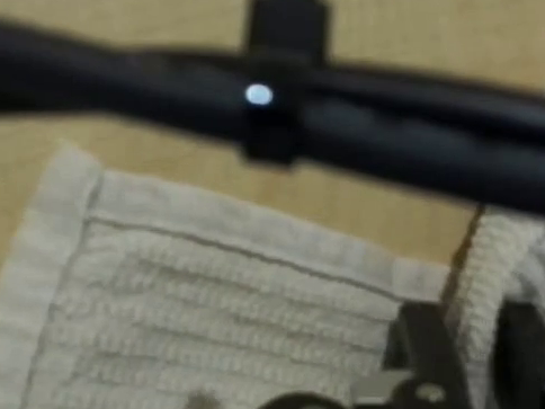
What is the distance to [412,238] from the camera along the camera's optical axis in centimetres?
18.0

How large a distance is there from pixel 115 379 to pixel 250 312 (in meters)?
0.029

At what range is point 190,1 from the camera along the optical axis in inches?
6.56

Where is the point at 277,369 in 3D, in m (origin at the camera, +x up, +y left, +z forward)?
(-0.034, -0.001, 0.170)

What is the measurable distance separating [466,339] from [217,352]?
0.164ft

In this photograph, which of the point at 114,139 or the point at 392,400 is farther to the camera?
the point at 114,139

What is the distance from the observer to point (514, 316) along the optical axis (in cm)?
16.0

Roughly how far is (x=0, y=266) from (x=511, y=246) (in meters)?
0.099

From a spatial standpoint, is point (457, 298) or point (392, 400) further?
point (457, 298)

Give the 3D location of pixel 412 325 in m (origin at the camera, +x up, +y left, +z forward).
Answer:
(-0.023, -0.027, 0.154)

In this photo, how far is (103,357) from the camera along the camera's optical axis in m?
0.160

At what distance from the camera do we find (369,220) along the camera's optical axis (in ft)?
0.584

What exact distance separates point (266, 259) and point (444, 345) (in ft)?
0.133

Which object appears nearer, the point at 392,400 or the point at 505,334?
the point at 392,400

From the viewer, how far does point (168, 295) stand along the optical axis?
16.2cm

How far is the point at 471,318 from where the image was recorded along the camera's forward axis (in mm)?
162

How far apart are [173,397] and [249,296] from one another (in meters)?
0.025

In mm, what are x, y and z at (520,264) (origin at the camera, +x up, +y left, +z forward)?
(-12, -51, 165)

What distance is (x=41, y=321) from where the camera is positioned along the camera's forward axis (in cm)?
15.7

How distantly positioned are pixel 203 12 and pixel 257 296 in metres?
0.057

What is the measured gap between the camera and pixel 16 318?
6.20 inches
